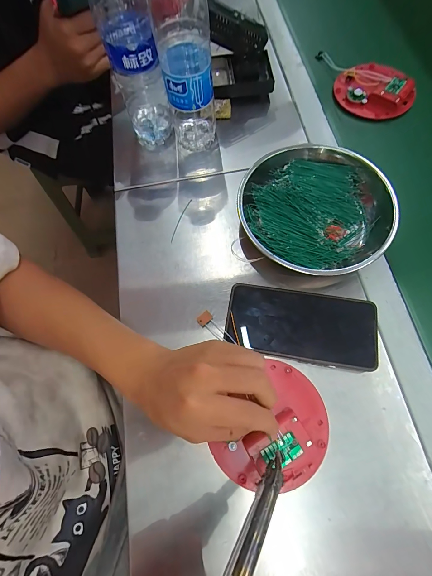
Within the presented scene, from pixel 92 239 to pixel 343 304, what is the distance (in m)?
1.157

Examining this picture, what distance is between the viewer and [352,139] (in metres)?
0.452

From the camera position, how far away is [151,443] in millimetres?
604

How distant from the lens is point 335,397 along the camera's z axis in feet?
0.960

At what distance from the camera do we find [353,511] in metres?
0.260

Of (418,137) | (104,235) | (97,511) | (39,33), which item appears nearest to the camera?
(97,511)

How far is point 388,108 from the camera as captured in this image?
1.406 ft

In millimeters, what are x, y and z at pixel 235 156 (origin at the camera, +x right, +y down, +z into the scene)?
(38, -261, 549)

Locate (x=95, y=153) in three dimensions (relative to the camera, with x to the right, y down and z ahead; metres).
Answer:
(-0.313, -0.350, 0.720)

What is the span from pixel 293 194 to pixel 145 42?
25.1 cm

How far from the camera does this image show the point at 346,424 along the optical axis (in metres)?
0.284

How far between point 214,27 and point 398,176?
36.3cm

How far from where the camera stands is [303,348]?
0.304 meters

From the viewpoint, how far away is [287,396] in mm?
292

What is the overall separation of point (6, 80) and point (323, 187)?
0.641 meters

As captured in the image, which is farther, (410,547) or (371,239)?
(371,239)

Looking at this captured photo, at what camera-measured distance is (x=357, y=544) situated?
0.254 m

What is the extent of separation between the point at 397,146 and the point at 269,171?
236mm

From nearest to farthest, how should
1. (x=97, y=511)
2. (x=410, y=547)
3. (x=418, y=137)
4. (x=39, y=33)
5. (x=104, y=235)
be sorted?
(x=410, y=547), (x=97, y=511), (x=418, y=137), (x=39, y=33), (x=104, y=235)

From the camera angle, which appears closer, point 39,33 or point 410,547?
point 410,547

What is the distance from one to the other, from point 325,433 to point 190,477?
413 millimetres

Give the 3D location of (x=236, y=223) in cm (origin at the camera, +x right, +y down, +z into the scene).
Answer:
(2.7, -8.8, 37.5)

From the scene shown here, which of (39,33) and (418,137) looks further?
(39,33)
